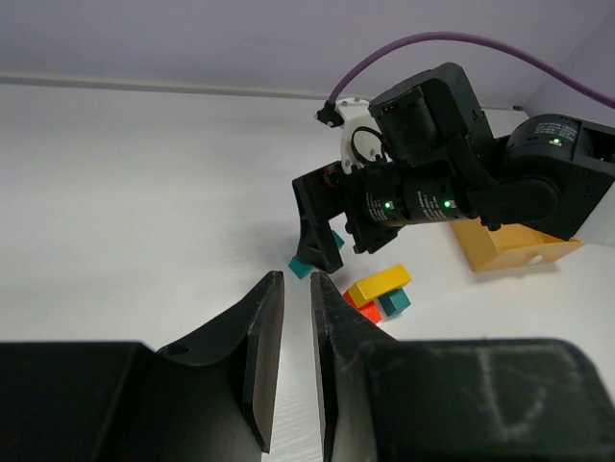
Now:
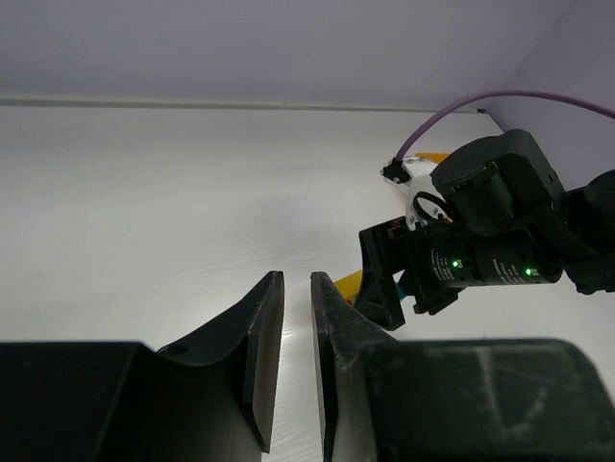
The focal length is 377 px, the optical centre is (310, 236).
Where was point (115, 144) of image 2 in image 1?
[142, 129]
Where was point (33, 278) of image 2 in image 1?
[57, 261]
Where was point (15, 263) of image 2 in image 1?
[41, 244]
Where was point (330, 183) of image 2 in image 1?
hidden
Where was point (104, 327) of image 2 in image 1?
[124, 314]
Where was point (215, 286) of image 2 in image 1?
[236, 278]
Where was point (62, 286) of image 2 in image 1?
[85, 270]
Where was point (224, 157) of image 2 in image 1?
[250, 146]
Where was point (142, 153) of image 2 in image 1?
[169, 139]
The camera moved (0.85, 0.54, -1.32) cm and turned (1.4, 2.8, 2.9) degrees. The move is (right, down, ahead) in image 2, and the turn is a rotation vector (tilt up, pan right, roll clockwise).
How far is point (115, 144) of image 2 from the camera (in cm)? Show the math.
In image 1: (142, 129)
Lens distortion: small
Without the rotation = (142, 129) rotated by (-1.4, -2.8, -2.9) degrees = (115, 146)
Disparity in y = 146 - 144 = 2 px, too small to triangulate
Depth ≈ 53.5 cm
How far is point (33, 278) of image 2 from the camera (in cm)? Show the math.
In image 1: (57, 261)
Lens distortion: small
Without the rotation = (57, 261) rotated by (-1.4, -2.8, -2.9) degrees = (31, 285)
Disparity in y = 285 - 278 = 7 px, too small to triangulate
Depth ≈ 40.0 cm
